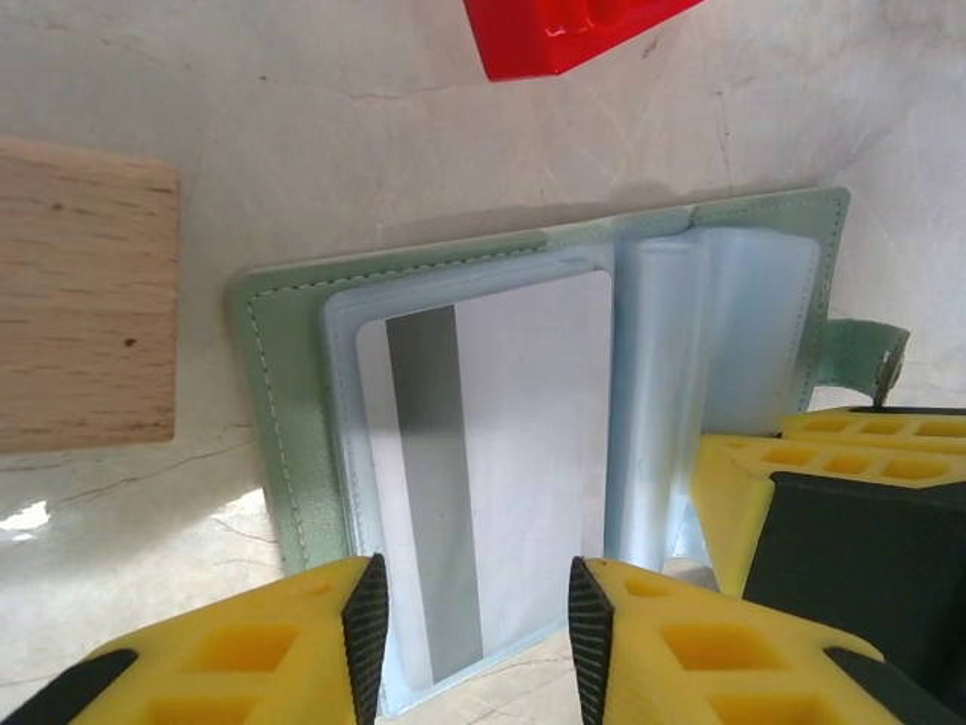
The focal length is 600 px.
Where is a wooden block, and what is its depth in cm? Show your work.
Location: (85, 295)
Edge pixels: (89, 151), (89, 447)
Apparent size = 447 − 151 = 296 px
Real size ≈ 3.0 cm
Depth = focal length × real size / apparent size = 600 × 3.0 / 296 = 6.1 cm
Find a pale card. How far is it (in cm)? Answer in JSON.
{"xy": [521, 437], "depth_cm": 12.2}
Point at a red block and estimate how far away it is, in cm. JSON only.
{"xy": [566, 29], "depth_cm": 8.6}
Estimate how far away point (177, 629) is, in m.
0.066
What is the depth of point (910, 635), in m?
0.106
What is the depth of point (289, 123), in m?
0.089
